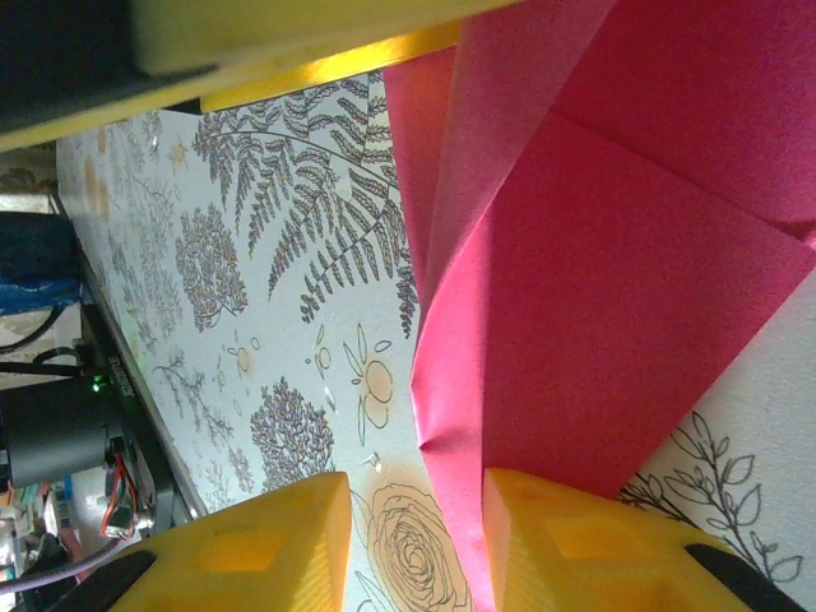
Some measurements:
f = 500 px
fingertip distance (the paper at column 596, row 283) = 5.1 cm.
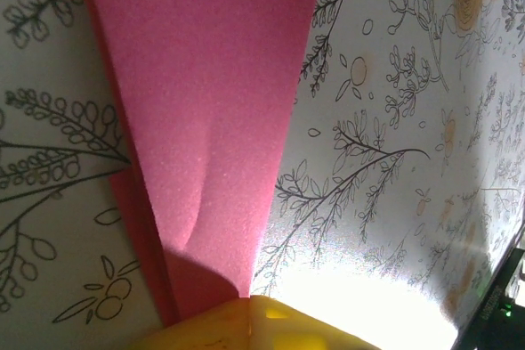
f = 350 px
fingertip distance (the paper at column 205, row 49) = 6.7 cm.
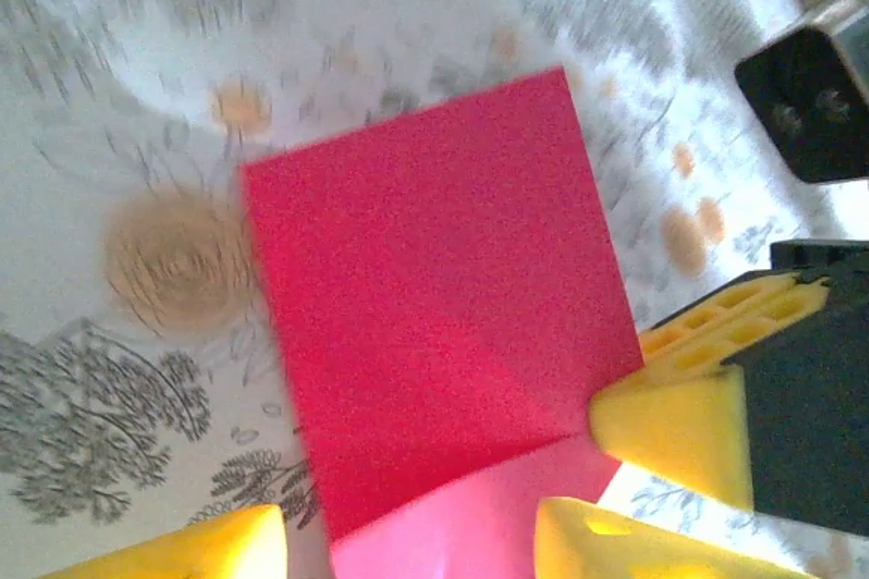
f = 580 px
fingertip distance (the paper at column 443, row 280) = 7.7 cm.
